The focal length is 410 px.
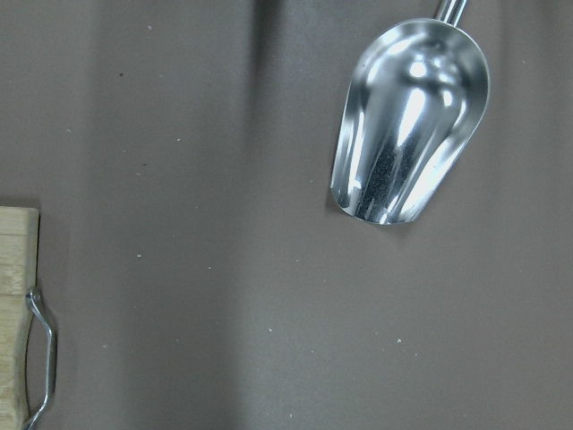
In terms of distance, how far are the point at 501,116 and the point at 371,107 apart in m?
0.117

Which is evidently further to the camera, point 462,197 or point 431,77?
point 462,197

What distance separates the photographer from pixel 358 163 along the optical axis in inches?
12.24

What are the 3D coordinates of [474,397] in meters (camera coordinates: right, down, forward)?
(0.151, 0.148, 0.334)

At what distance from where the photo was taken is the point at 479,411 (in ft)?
1.095

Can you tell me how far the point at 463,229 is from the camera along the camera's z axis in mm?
335

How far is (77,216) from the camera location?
12.77 inches

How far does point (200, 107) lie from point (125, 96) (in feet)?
0.195

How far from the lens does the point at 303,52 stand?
0.331m

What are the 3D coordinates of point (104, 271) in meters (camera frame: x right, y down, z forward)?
(-0.144, 0.046, 0.324)

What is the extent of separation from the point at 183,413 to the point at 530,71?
0.392 meters

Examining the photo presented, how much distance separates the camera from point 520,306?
33.5 centimetres

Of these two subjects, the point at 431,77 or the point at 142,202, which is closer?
the point at 431,77

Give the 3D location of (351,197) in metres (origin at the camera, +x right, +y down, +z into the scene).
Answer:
(0.049, -0.012, 0.318)

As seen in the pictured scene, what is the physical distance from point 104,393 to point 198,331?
0.288 feet

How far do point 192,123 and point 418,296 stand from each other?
0.227m

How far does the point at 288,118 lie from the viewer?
330mm

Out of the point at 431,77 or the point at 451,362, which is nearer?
the point at 431,77

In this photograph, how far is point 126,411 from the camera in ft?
1.063

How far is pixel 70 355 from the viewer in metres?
0.323

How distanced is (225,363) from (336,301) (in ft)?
0.329
